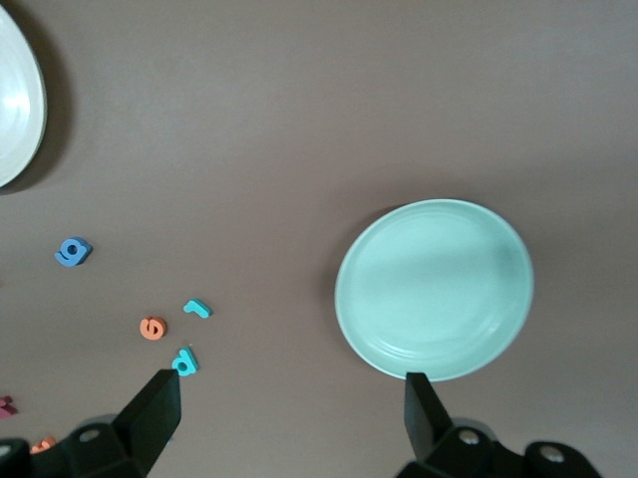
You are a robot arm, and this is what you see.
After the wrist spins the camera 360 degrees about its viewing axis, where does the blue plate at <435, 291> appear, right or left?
right

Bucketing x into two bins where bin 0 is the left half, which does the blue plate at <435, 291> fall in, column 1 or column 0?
column 1

